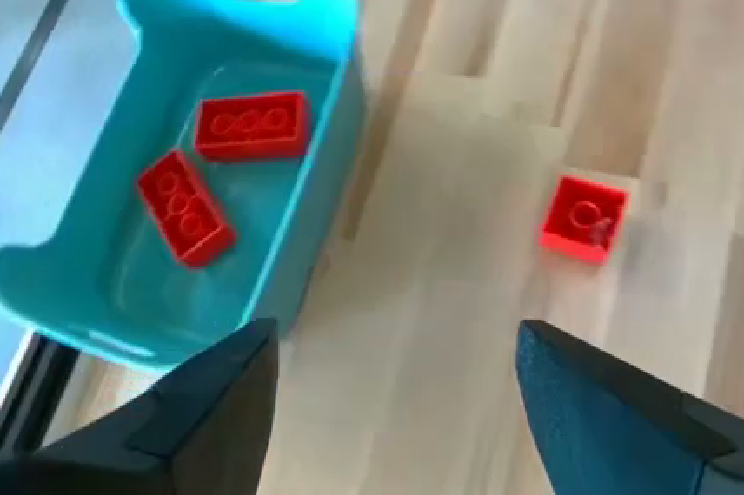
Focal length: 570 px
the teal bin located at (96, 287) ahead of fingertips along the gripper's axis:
19.5 cm.
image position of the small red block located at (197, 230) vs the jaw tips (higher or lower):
Higher.
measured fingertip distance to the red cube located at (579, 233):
17.8 cm.
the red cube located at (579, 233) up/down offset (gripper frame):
Down: 2.6 cm.
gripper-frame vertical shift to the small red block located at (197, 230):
Down: 3.9 cm.
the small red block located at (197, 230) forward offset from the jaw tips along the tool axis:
19.4 cm.
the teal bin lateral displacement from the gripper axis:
Left: 15.9 cm.
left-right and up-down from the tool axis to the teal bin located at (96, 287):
Left: 15.9 cm, then down: 7.3 cm.
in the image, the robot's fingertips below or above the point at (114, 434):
Above.
